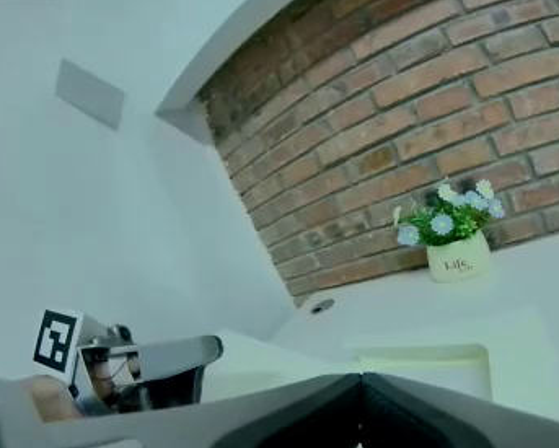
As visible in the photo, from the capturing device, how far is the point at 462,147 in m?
0.376

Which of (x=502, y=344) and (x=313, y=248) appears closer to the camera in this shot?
(x=502, y=344)

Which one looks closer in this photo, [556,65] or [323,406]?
[323,406]

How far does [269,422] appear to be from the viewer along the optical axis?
6.1 centimetres

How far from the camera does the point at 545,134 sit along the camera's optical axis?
0.265 metres

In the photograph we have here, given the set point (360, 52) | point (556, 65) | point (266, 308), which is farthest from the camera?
point (266, 308)

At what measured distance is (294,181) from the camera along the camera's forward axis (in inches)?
25.22

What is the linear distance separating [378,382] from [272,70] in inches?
26.70

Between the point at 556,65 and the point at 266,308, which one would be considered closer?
the point at 556,65

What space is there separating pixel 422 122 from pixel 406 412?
500 millimetres

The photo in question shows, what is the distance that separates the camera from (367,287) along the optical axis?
1.810 ft

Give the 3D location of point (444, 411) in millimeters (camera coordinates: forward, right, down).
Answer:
(52, 47, 59)

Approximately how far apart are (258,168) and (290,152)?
0.390ft

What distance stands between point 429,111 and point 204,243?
2.029 ft

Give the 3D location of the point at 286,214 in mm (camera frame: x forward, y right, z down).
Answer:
(687, 17, -27)

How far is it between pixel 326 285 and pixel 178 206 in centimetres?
45.1

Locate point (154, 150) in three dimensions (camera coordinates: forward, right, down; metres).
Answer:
(0.670, -0.338, -0.194)

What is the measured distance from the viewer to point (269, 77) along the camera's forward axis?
23.69 inches

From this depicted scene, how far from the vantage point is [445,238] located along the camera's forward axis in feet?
1.146

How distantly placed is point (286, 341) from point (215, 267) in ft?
0.921

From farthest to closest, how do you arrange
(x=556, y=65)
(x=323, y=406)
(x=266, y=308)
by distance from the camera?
(x=266, y=308), (x=556, y=65), (x=323, y=406)

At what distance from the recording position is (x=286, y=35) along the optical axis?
1.780 feet

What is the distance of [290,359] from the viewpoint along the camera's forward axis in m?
0.375
